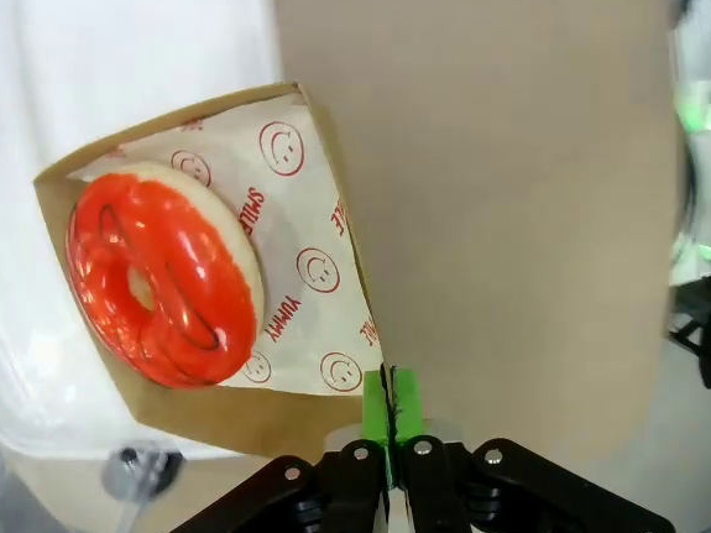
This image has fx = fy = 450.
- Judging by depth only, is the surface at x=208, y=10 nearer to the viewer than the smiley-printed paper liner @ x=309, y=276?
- nope
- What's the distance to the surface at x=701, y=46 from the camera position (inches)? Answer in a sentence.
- Measured from the camera, the surface at x=701, y=46 is 13.5 in away.
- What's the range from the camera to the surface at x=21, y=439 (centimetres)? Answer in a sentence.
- Along the camera's viewing axis, the surface at x=21, y=439 is 26.7 cm out.
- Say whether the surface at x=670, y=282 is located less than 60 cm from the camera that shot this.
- yep
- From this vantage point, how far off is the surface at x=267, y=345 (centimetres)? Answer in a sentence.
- Along the camera's viewing axis, the surface at x=267, y=345 is 17.9 cm out.
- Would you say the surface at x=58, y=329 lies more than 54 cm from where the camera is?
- nope
